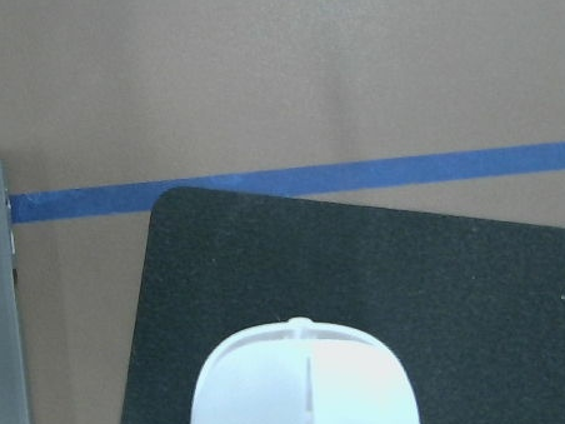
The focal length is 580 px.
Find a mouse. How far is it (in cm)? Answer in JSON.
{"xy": [300, 389], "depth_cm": 13.9}
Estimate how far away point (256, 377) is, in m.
0.142
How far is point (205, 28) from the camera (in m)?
0.214
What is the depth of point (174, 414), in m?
0.191
